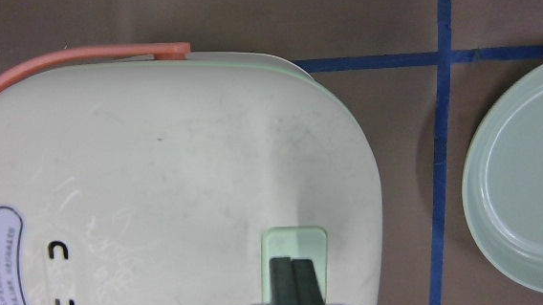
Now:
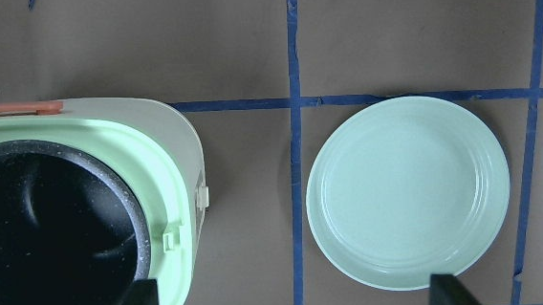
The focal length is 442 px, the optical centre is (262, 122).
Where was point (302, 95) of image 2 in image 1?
[454, 47]
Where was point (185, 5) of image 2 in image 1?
out of view
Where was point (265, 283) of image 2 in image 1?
[394, 287]
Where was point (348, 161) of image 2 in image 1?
[513, 132]
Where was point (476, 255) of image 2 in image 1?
out of view
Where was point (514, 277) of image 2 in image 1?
out of view
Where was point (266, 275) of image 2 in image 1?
[395, 277]
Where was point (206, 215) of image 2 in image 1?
hidden
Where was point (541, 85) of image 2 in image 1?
out of view
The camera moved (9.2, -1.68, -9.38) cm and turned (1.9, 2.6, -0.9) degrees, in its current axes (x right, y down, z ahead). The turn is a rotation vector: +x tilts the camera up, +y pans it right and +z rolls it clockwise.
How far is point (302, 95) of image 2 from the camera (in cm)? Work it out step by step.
Match in image 1: (454, 47)
Lens distortion: small
Without the rotation = (454, 47) rotated by (-1.9, -2.6, 0.9) degrees = (431, 66)
Parallax in x = 431 − 302 = 129 px
Pixels from centre = 431 − 262 = 169 px
Depth = (focal length × move right − pixels from centre × move ahead) ÷ parallax = (442 × 9.2 − 169 × (-9.38)) ÷ 129 = (4066.4 − (-1585.22)) ÷ 129 = 5651.62 ÷ 129 = 43.8 cm
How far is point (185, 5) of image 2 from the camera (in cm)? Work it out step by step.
Match in image 1: out of view, so can't triangulate
Estimated depth ≈ 42.2 cm
